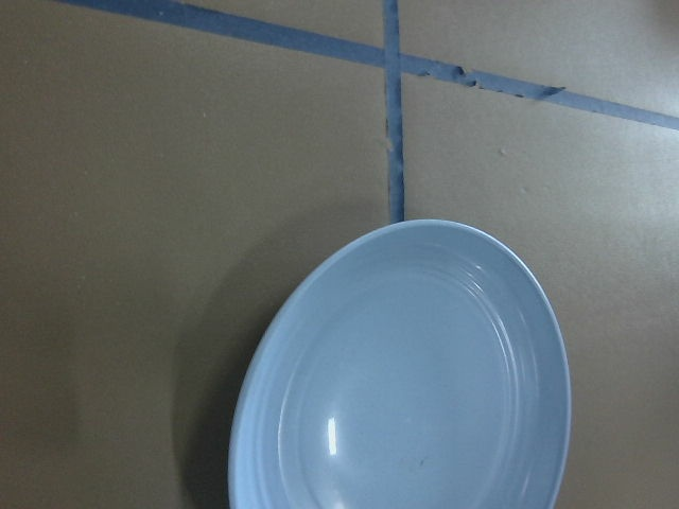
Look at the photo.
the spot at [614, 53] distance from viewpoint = 35.8 cm
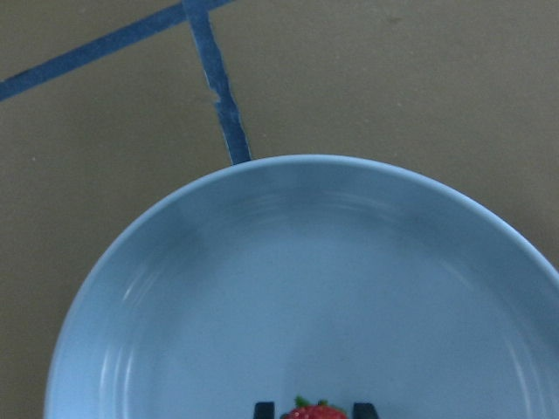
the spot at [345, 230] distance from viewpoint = 15.6 cm
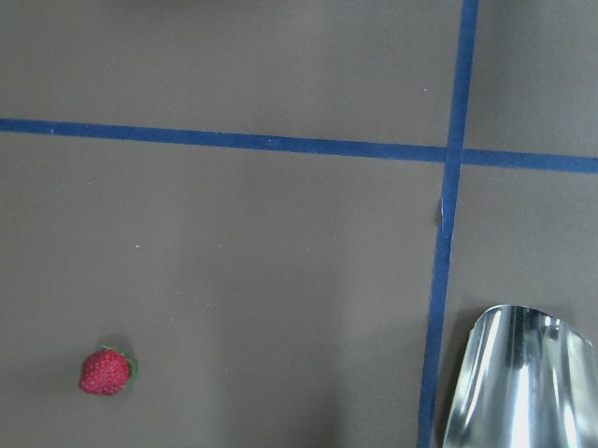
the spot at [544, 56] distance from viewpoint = 27.0 cm
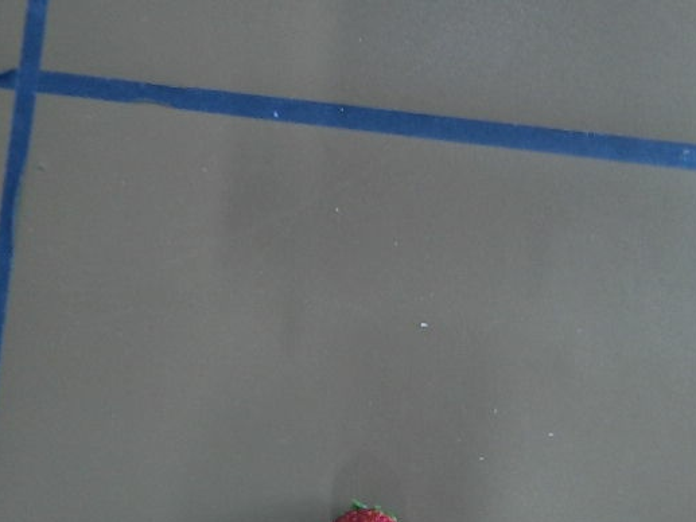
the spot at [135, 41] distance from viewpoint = 26.7 cm
